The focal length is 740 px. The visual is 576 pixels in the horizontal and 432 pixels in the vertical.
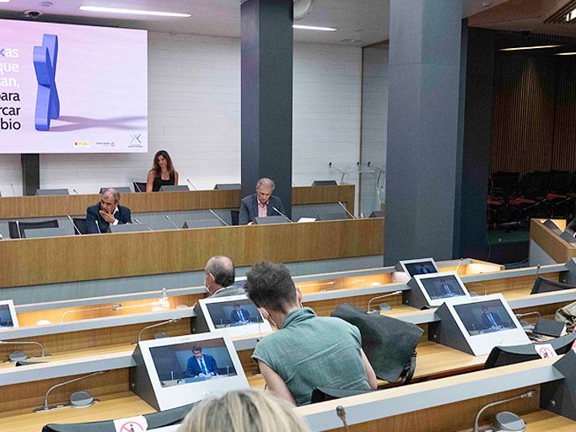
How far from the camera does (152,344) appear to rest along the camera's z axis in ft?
9.39

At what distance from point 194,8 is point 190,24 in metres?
1.43

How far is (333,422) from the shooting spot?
2.13 m

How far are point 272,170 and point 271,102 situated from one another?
81 cm

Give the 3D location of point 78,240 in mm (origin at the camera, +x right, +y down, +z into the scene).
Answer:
(-1796, 206, 6323)

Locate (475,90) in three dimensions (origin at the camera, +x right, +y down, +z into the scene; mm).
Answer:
(2756, -1843, 10884)

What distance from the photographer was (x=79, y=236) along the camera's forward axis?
6.33 m

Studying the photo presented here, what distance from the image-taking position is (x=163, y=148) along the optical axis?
11.6m

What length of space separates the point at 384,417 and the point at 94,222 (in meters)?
5.23

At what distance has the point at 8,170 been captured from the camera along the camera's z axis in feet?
34.3

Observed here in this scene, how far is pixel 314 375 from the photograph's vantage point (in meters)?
2.61

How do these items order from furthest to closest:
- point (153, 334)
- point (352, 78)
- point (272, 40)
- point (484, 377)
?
point (352, 78) → point (272, 40) → point (153, 334) → point (484, 377)

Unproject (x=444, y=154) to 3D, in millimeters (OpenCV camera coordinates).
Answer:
(1291, -506, 6118)

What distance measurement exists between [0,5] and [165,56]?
2.72m

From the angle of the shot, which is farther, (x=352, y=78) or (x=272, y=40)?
(x=352, y=78)

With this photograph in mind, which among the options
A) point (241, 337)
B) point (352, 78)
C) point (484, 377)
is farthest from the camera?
point (352, 78)

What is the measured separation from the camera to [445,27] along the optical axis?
19.6 ft

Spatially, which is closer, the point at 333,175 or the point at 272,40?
the point at 272,40

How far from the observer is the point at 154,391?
2.78 meters

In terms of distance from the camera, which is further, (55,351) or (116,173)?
(116,173)

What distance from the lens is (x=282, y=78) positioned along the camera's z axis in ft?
28.6

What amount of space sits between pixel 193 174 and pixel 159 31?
2274mm

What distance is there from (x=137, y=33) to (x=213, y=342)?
8.66 metres
